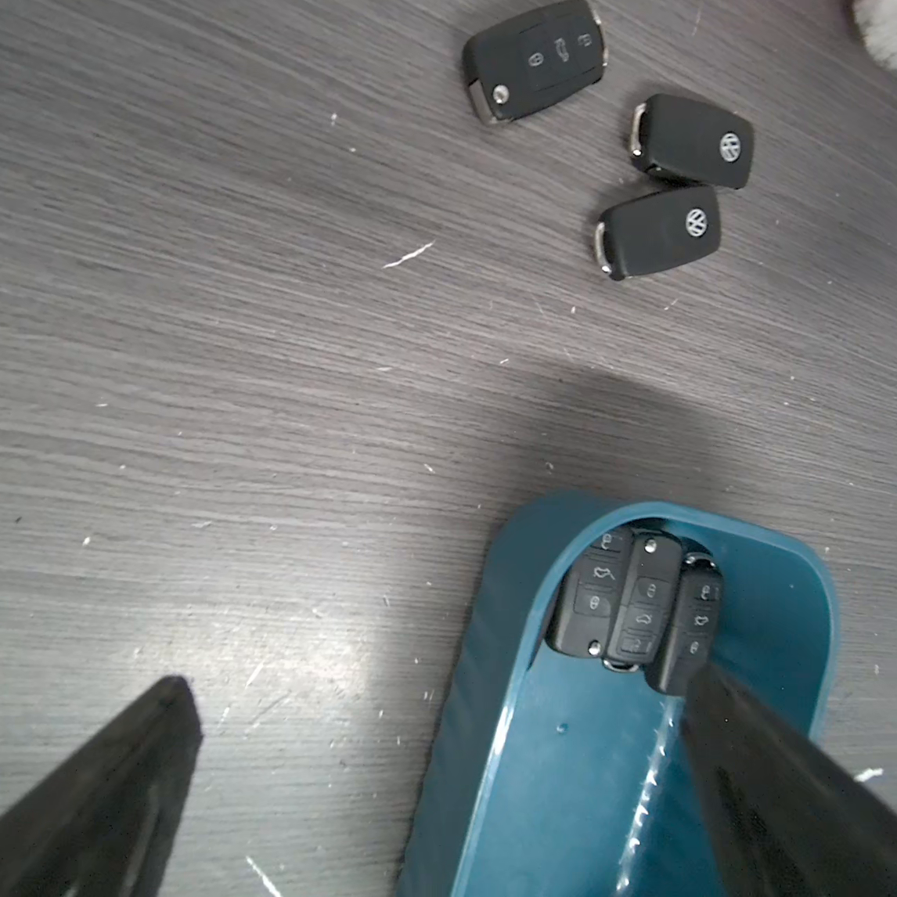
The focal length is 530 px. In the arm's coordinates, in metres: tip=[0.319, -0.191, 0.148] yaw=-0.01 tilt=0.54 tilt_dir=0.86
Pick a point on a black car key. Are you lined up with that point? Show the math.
Black car key: pixel (539, 57)
Where the gripper would land: (318, 523)
Offset right in the picture ≈ 0.090 m
Offset up in the picture ≈ 0.179 m
Picture right, in the arm's axes = (cos(yaw), sin(yaw)) = (cos(-0.01), sin(-0.01)) = (1.000, -0.010)
Picture up, in the arm's axes = (-sin(yaw), cos(yaw)) = (0.010, 1.000)
Move = offset right · picture right + offset up · picture up = 0.090 · (1.000, -0.010) + 0.179 · (0.010, 1.000) = (0.092, 0.178) m
Target = tip + move = (0.319, -0.191) + (0.092, 0.178) = (0.411, -0.013) m
Length of the move = √(0.092² + 0.178²) = 0.200 m
Lined up (within 0.02 m)? 0.200 ≥ 0.02, so no
